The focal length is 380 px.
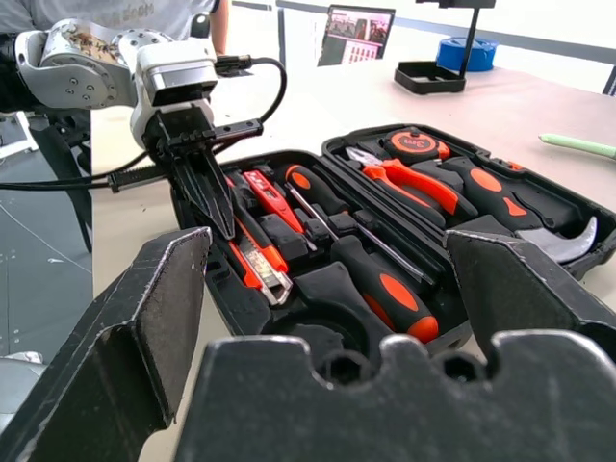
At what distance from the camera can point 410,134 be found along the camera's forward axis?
40.9 centimetres

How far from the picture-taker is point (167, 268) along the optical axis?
0.233ft

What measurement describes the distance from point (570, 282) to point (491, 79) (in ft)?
2.535

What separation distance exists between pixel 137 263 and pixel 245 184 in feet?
0.865

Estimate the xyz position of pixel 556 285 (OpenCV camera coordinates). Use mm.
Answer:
(43, 10, 64)

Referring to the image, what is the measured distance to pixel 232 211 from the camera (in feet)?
0.894

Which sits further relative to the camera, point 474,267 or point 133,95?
point 133,95

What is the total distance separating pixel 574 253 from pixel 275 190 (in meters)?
0.224

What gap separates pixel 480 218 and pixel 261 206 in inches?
6.83

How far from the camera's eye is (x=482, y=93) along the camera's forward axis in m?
0.640

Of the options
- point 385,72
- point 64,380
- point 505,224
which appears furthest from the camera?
point 385,72

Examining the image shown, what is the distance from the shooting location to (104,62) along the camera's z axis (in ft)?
0.948

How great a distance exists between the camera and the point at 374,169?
0.340 meters

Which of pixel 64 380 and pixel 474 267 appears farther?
pixel 474 267

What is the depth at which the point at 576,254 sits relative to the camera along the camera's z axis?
0.254m

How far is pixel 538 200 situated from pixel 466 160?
77 millimetres

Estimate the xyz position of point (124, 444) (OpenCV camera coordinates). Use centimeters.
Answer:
(-2.9, 3.5, 6.0)

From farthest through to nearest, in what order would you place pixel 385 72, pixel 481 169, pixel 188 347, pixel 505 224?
1. pixel 385 72
2. pixel 481 169
3. pixel 505 224
4. pixel 188 347

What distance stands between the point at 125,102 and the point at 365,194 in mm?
215

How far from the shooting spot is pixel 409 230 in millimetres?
266

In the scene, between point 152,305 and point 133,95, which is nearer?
point 152,305

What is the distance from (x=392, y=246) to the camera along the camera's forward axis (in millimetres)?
274

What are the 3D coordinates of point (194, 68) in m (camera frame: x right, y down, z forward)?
(-0.070, -0.104, 0.245)
